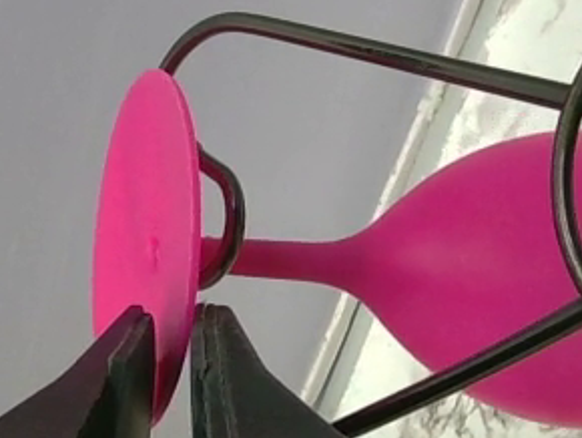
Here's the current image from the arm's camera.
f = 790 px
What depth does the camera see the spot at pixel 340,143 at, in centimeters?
56 centimeters

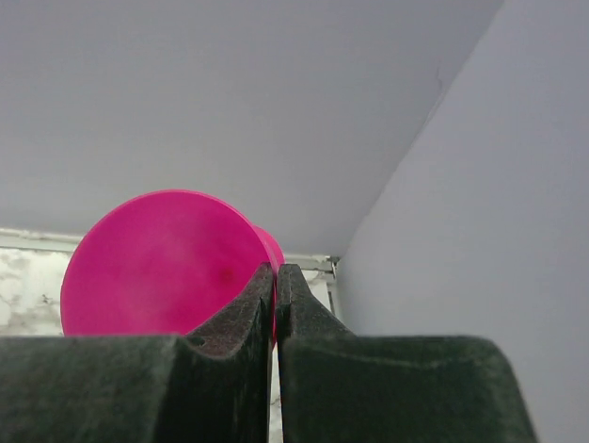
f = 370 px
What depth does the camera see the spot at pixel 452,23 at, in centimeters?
42 centimeters

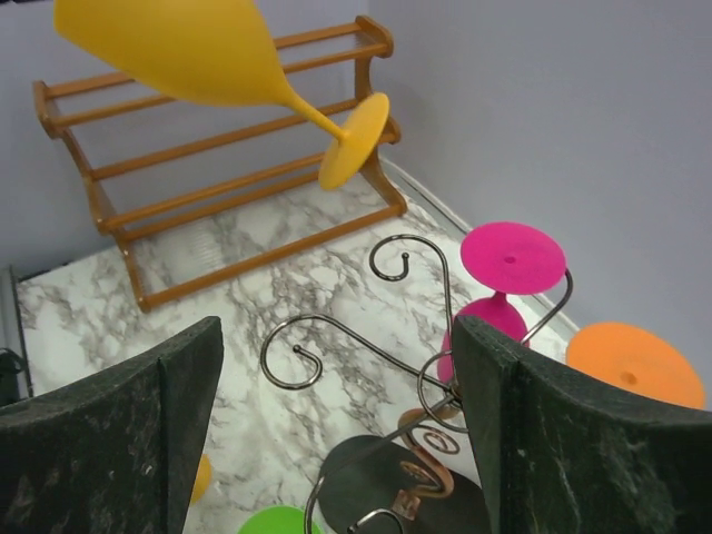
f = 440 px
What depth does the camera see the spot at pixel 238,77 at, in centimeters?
24 centimeters

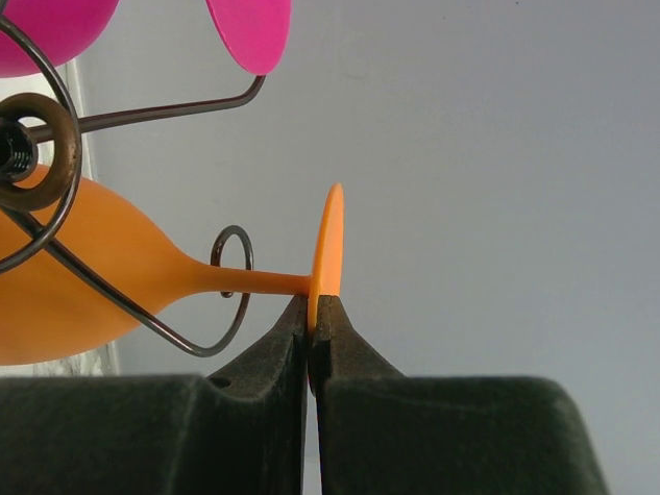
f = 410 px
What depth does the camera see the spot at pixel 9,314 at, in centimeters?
13 centimeters

